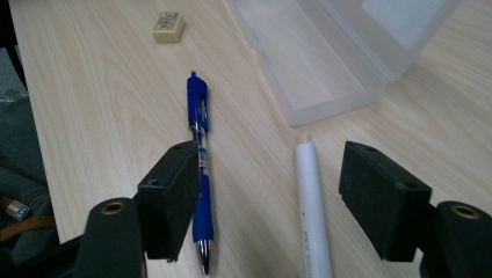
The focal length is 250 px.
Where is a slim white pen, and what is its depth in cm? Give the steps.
Location: (317, 263)
Edge pixels: (301, 207), (323, 205)
Apparent size = sqrt((323 - 301)^2 + (207 - 205)^2) = 22 px
Real size ≈ 1.2 cm
Distance = focal length * real size / apparent size = 250 * 1.2 / 22 = 13.6 cm
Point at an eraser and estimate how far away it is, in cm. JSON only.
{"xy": [166, 33], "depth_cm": 23.1}
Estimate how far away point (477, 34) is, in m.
0.218
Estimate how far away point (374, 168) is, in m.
0.080
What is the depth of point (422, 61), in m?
0.206
